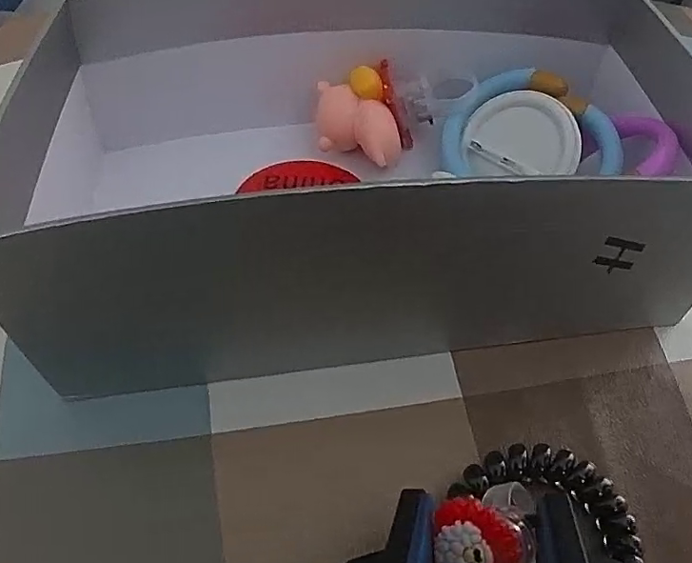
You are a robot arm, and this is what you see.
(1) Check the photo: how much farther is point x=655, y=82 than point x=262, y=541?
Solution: roughly 35 mm
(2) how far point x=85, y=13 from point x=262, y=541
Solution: roughly 154 mm
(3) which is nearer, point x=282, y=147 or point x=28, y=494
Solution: point x=28, y=494
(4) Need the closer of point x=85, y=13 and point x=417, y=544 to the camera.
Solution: point x=417, y=544
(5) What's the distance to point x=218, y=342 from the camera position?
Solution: roughly 131 mm
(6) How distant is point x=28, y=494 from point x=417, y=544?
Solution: roughly 100 mm
